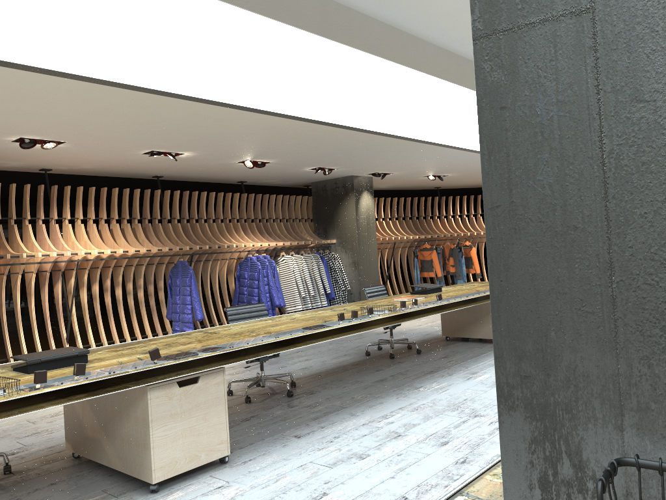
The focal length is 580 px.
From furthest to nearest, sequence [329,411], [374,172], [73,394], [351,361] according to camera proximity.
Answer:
[374,172] → [351,361] → [329,411] → [73,394]

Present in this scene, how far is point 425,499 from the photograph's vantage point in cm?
307

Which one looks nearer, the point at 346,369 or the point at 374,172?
the point at 346,369

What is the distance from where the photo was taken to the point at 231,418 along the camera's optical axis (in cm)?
481

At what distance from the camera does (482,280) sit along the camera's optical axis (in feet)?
65.4

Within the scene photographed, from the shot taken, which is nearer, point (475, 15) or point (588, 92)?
point (588, 92)

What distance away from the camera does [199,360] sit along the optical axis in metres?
3.89

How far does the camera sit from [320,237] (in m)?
11.8

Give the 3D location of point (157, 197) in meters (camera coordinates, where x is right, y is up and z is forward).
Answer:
(-2.85, 0.69, 9.36)

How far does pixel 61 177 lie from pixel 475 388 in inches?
314

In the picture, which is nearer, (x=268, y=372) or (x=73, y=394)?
(x=73, y=394)

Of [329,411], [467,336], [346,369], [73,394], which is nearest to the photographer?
[73,394]

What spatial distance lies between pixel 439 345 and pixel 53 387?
5576mm

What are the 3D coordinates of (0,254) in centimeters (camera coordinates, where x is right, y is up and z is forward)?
(-409, -17, 709)

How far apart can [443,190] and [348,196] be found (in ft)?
21.3

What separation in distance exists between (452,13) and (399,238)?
371 inches

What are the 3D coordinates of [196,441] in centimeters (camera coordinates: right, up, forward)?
(-85, -125, 358)

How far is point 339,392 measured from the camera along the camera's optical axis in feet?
17.9

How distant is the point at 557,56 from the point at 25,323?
15602 millimetres

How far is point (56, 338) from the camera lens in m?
11.1

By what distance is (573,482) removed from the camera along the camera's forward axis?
0.93 meters

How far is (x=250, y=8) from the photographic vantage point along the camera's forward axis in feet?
9.17

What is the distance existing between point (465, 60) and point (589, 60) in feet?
12.4
